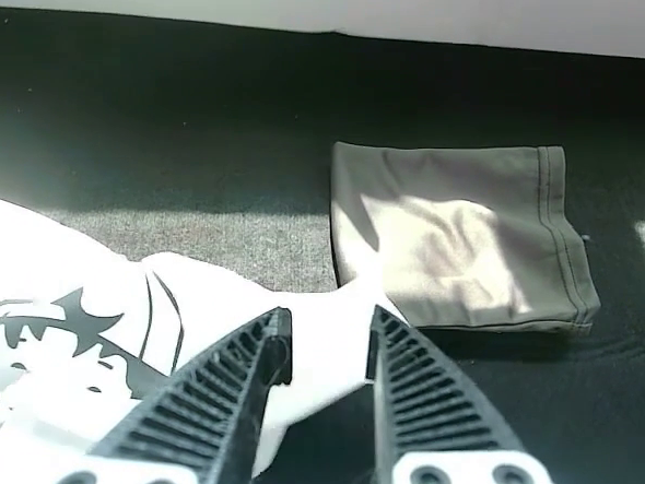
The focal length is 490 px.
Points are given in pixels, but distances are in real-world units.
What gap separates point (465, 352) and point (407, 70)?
25.4 cm

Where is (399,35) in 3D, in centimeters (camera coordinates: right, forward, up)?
(7.1, 45.8, 19.1)

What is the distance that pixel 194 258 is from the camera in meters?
0.346

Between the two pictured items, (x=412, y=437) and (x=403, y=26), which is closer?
(x=412, y=437)

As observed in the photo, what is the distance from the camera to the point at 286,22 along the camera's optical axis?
44.3 cm

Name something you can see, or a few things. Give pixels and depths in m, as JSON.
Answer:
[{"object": "folded grey shirt", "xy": [455, 239], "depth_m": 0.353}]

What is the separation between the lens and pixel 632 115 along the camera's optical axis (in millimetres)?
454

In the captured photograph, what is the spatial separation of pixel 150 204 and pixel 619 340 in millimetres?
355

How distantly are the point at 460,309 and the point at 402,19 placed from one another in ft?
0.894

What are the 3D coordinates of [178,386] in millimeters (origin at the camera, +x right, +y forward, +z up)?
(-29, 101, -29)

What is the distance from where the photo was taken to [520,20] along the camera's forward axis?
44.4 cm

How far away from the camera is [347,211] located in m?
0.359

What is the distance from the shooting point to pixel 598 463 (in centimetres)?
31.8

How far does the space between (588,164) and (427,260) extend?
0.192 metres

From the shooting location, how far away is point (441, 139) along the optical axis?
41.7 cm

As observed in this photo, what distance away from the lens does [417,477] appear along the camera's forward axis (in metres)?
0.078

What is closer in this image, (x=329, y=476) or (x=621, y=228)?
(x=329, y=476)

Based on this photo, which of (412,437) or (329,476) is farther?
(329,476)
